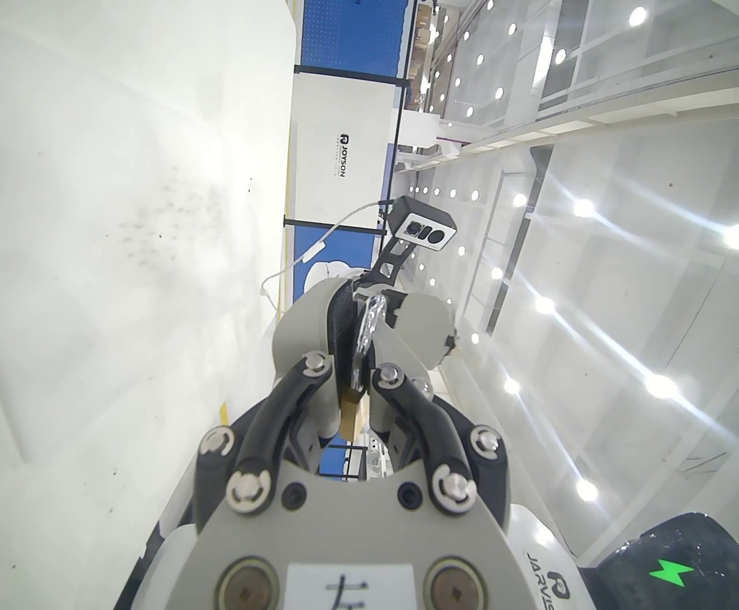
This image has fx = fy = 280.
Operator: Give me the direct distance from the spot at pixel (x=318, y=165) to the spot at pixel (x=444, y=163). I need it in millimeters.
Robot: 8288 mm
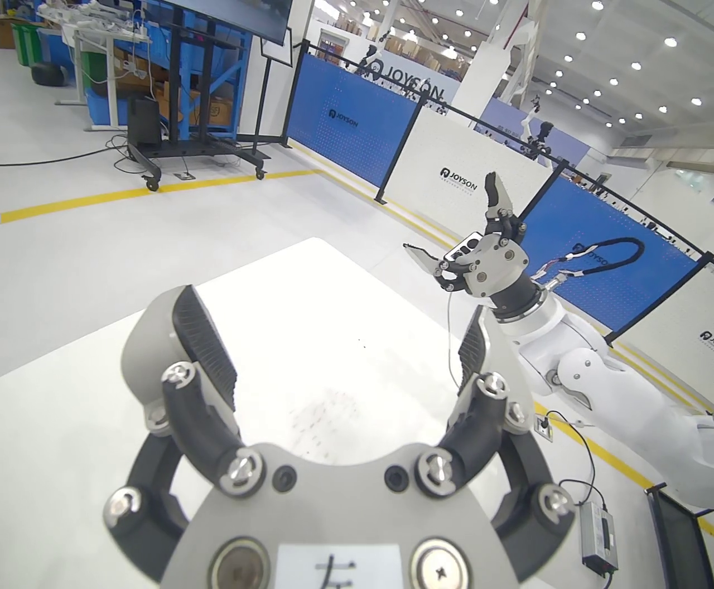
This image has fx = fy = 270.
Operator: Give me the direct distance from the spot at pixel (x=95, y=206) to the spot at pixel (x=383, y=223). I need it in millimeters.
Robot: 2212 mm
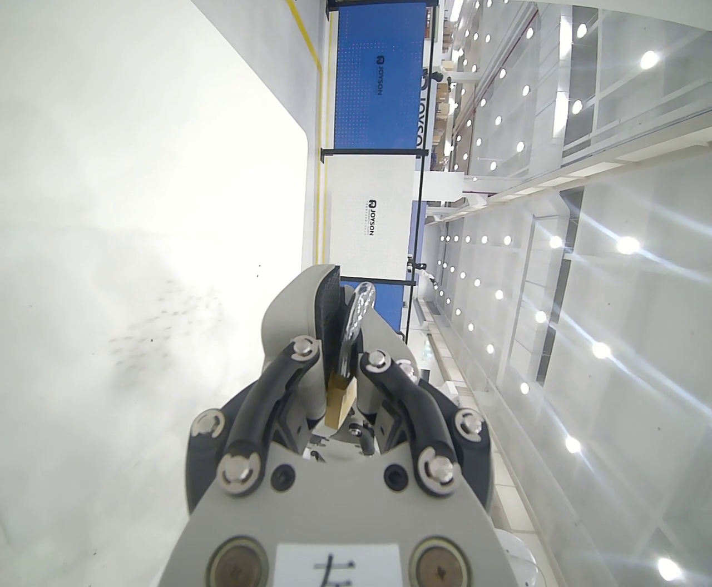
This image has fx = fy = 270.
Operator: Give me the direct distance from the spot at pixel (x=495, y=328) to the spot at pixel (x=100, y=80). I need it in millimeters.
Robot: 9708 mm
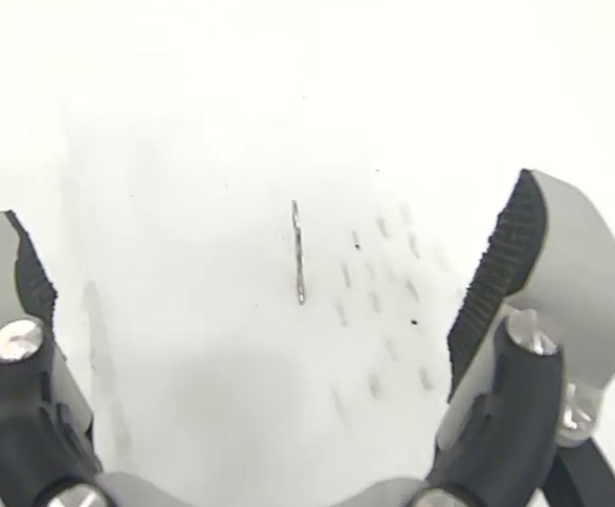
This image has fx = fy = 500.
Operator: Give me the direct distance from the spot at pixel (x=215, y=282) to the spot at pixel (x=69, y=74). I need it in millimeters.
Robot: 109 mm
